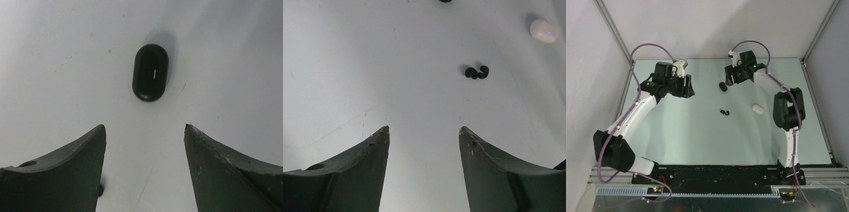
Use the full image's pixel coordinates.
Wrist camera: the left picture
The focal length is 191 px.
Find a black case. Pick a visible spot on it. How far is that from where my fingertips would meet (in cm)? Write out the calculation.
Where the fingertips would meet: pixel (144, 128), depth ≈ 14.9 cm
Black case: pixel (150, 73), depth ≈ 21.4 cm
Forward = object depth - fingertip depth = 21.4 - 14.9 = 6.5 cm
Right of the fingertips ≈ 0.6 cm
Down from the fingertips ≈ -5.5 cm
Distance = √(forward² + right² + down²) = √(6.5² + 0.6² + (-5.5)²) = 8.5 cm
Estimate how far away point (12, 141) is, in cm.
29.4
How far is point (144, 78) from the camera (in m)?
0.217
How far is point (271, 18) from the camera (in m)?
0.203
